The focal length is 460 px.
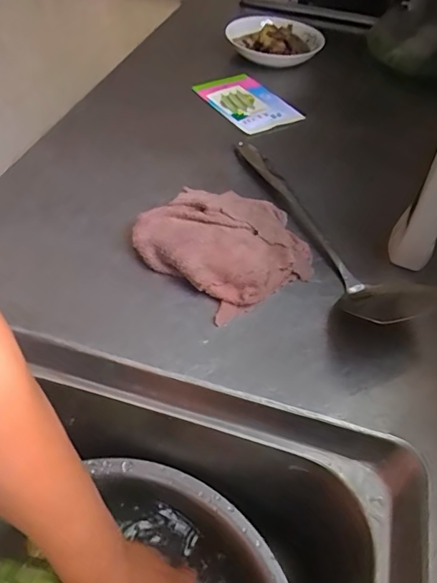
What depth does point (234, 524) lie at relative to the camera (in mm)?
425

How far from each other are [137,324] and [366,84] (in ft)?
2.44

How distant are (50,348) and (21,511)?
5.50 inches

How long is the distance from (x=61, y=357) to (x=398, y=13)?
86.5 cm

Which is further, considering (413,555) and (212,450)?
(212,450)

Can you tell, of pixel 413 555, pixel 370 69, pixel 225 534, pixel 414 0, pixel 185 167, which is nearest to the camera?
pixel 413 555

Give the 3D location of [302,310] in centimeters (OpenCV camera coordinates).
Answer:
(8.3, 1.9, 45.6)

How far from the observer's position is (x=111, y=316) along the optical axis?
1.415 ft

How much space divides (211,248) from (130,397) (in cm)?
16.1

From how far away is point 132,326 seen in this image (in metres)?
0.42

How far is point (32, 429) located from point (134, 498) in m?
0.21

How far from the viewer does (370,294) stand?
463 mm

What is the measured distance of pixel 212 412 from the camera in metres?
0.40

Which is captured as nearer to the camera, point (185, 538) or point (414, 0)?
point (185, 538)

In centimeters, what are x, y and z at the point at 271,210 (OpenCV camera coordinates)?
(5.9, -9.1, 51.9)

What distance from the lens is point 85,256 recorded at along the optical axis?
0.49 metres

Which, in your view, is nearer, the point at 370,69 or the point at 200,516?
the point at 200,516

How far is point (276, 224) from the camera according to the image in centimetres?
50.0

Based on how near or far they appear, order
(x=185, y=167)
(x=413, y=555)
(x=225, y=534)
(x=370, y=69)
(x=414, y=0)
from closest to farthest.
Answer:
1. (x=413, y=555)
2. (x=225, y=534)
3. (x=185, y=167)
4. (x=370, y=69)
5. (x=414, y=0)

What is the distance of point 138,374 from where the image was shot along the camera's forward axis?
399 millimetres

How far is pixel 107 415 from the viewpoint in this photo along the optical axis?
46.5cm

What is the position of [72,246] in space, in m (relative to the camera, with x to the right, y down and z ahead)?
(-0.157, -0.048, 0.496)

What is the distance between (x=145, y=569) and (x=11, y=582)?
0.13m
